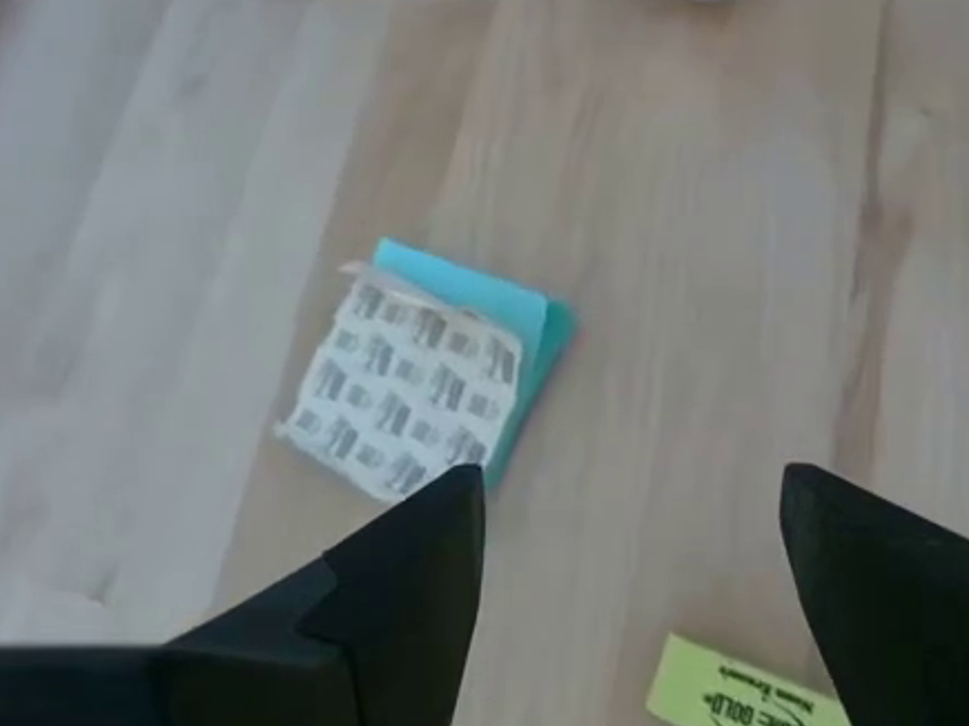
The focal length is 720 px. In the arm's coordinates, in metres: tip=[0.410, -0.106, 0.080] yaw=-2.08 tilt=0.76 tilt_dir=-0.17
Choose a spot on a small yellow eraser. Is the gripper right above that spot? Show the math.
Small yellow eraser: pixel (740, 709)
Where the gripper would land: (712, 558)
Gap right in the picture ~ 0.005 m
Gap up in the picture ~ -0.035 m
Picture right, in the arm's axes = (cos(yaw), sin(yaw)) = (cos(-2.08), sin(-2.08)) = (-0.487, -0.873)
Picture up, in the arm's axes = (-sin(yaw), cos(yaw)) = (0.873, -0.487)
Move = gap right * picture right + gap up * picture up = 0.005 * (-0.487, -0.873) + (-0.035) * (0.873, -0.487) = (-0.033, 0.013) m
Goal = tip + move = (0.410, -0.106) + (-0.033, 0.013) = (0.377, -0.093) m
Length of the move = sqrt((-0.033)**2 + 0.013**2) = 0.035 m
Lined up (within 0.02 m)? 0.035 >= 0.02, so no
